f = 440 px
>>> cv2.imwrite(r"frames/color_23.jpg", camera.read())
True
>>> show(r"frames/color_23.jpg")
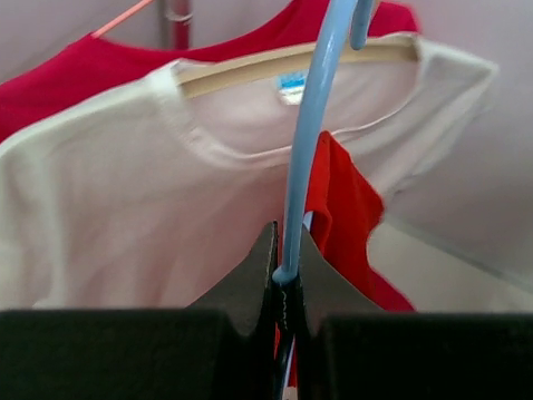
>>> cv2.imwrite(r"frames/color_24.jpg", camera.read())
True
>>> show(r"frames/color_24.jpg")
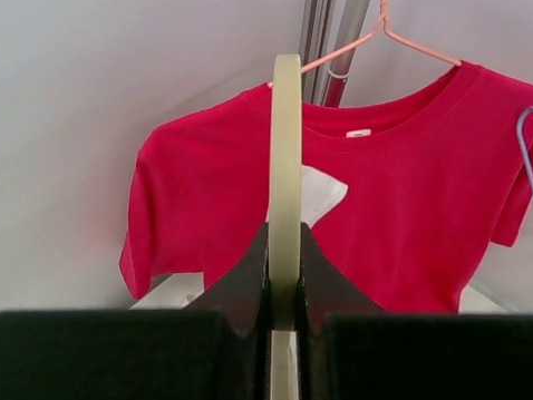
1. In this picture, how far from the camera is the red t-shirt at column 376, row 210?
0.469 meters
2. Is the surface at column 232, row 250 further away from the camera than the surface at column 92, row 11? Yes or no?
Yes
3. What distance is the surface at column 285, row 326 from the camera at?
0.096 meters
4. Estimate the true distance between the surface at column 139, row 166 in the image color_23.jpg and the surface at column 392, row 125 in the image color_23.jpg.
0.198 meters
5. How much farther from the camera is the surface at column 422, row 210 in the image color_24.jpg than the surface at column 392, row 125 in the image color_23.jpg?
0.153 meters
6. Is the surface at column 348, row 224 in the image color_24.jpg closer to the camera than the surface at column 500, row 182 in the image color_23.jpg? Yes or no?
Yes
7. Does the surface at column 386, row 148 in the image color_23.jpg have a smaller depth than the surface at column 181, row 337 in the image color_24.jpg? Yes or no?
No
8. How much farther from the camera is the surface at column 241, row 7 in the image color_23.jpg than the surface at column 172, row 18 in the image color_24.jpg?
0.151 meters
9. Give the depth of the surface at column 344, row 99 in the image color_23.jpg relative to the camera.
0.314 meters
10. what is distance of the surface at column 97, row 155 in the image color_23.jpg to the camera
0.260 meters
